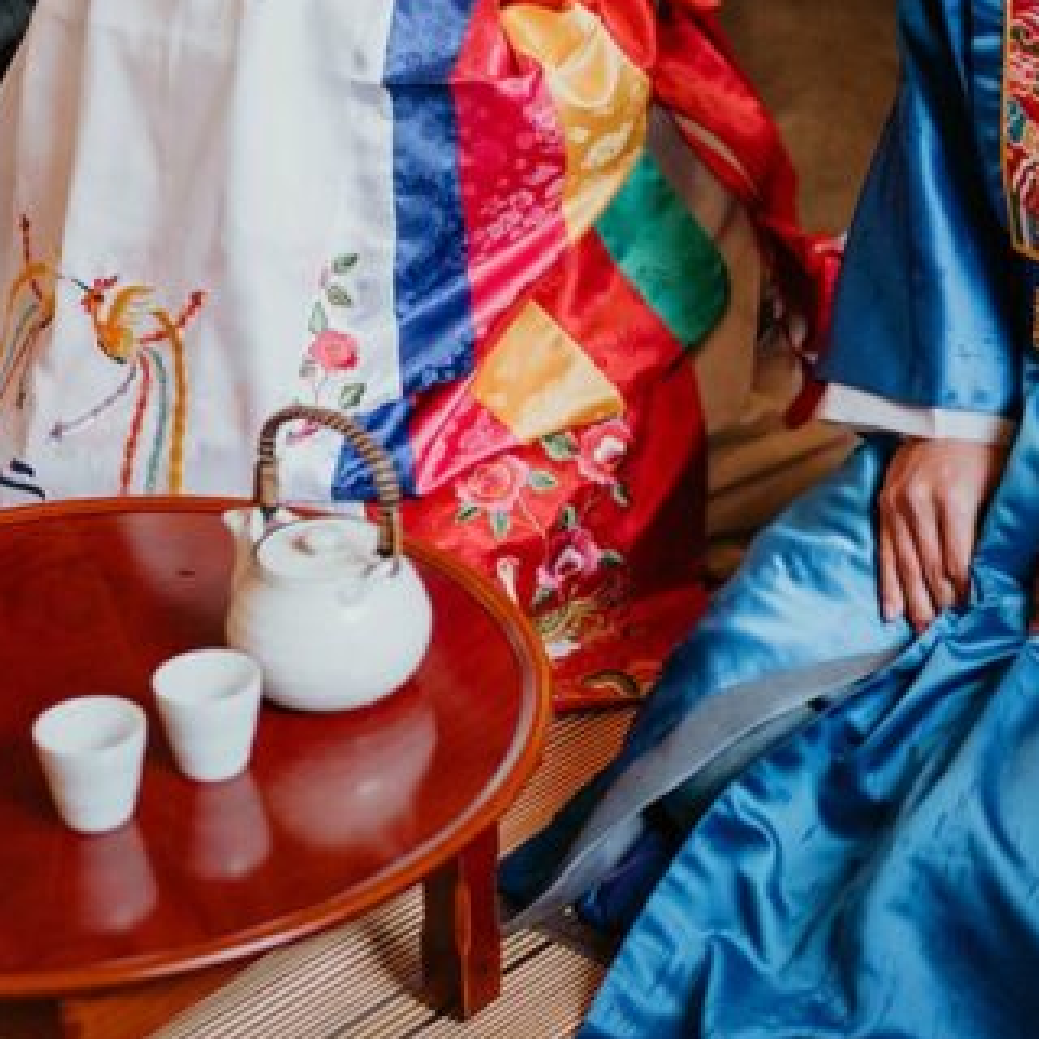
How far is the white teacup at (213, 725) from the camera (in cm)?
169.8
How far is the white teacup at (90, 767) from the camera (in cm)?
165.7
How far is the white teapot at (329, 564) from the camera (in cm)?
177.2
